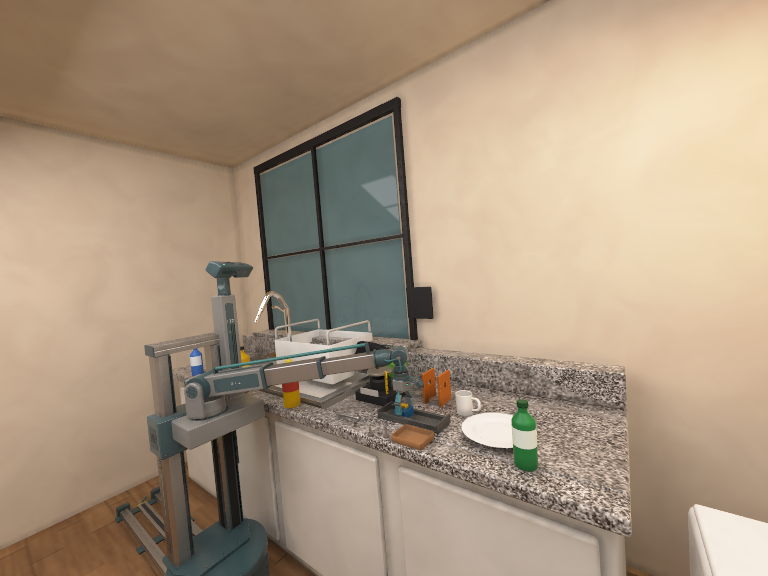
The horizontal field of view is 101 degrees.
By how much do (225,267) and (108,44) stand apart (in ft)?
3.977

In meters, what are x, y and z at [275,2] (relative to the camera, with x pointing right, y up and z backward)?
(-0.468, 1.232, -1.361)

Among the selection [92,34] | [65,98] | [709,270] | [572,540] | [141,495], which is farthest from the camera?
[141,495]

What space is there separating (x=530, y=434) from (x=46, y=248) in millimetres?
3088

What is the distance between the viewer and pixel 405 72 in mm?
1905

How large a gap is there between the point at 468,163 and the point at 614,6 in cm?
82.0

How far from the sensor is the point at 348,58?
5.722 ft

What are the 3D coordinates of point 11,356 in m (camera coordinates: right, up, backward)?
(-2.386, -0.439, -2.021)

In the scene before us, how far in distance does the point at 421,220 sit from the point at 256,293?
6.454 feet

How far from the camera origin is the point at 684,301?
126.9cm

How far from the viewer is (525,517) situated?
924 millimetres

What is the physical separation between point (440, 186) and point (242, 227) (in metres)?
2.213

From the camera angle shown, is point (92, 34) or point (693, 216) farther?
point (92, 34)

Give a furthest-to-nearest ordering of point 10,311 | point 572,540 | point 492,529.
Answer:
point 10,311
point 492,529
point 572,540

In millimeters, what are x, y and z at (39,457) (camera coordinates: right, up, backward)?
(-2293, -1128, -2100)

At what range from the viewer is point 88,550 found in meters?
1.899

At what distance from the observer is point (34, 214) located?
2123 millimetres

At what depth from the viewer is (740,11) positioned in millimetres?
1121

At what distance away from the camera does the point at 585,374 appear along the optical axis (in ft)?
4.341

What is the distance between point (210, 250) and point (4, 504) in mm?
2133

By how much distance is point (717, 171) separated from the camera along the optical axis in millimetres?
1186

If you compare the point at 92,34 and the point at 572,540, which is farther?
the point at 92,34

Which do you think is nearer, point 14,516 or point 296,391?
point 296,391
